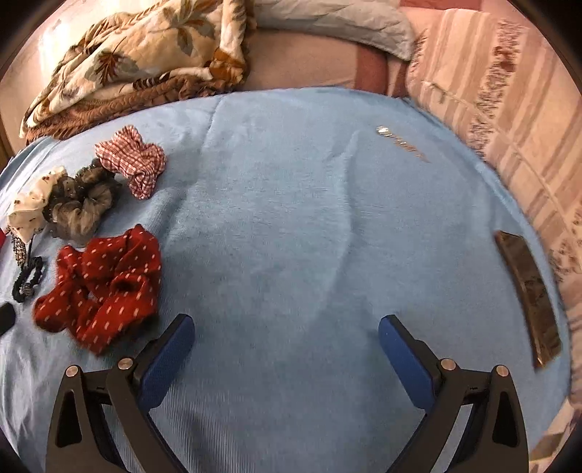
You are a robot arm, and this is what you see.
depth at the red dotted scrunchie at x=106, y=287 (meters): 0.088
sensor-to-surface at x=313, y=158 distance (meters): 0.197
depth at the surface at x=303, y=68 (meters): 0.359
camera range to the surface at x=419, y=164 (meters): 0.203
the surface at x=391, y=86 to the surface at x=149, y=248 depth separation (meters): 0.296
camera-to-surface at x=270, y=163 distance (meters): 0.191
